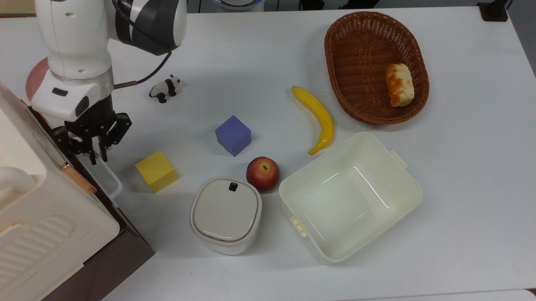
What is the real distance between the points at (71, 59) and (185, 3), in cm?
19.1
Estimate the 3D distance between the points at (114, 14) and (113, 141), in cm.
25.0
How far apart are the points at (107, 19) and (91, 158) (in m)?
0.279
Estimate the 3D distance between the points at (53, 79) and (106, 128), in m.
0.137
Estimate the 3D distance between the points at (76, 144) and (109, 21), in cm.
24.8
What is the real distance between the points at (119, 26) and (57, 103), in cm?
14.3
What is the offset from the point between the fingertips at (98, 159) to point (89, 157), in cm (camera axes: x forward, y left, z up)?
-2.5, 0.6, 0.4
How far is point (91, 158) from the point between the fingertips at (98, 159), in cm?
2.6
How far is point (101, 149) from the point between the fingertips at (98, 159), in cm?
3.1
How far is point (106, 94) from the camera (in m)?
0.587
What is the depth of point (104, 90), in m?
0.579
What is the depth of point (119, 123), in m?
0.690
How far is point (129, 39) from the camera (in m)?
0.571
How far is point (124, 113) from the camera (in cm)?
69.8
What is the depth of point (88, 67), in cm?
53.4
